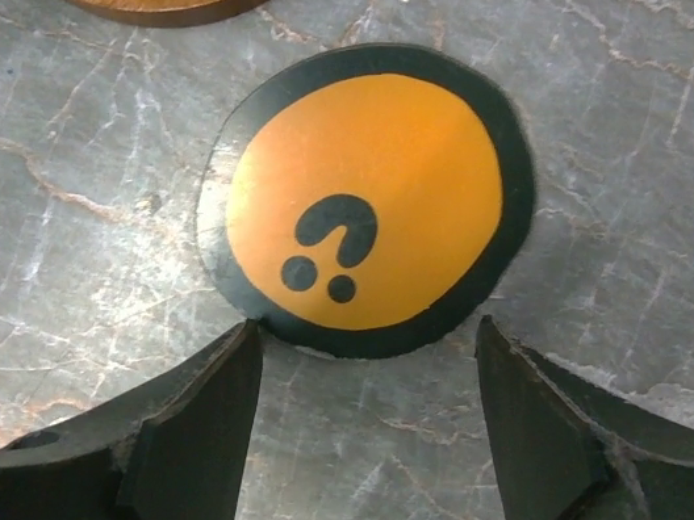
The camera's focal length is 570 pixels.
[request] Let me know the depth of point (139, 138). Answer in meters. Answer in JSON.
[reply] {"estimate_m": 0.155}
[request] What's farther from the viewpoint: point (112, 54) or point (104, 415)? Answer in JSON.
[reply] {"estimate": "point (112, 54)"}
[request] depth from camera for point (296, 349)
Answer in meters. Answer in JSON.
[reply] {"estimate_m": 0.156}
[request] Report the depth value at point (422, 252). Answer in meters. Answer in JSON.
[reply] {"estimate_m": 0.152}
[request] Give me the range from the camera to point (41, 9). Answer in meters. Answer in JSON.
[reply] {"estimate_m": 0.155}
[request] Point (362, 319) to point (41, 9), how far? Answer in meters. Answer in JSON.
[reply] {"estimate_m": 0.119}
